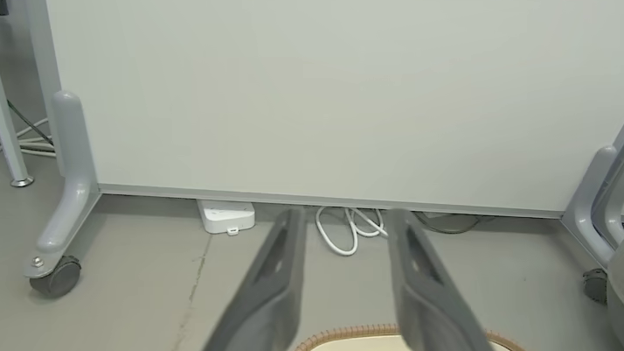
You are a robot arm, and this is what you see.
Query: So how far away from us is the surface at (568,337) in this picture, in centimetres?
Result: approx. 66.8 centimetres
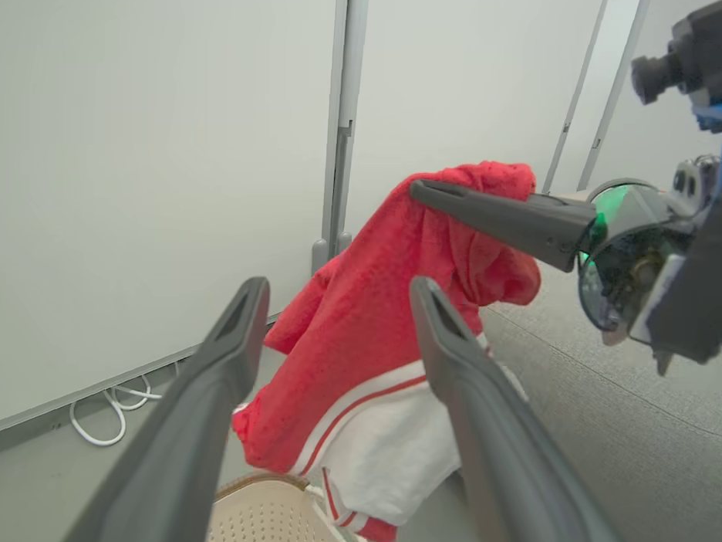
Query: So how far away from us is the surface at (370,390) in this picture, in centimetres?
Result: approx. 22.3 centimetres
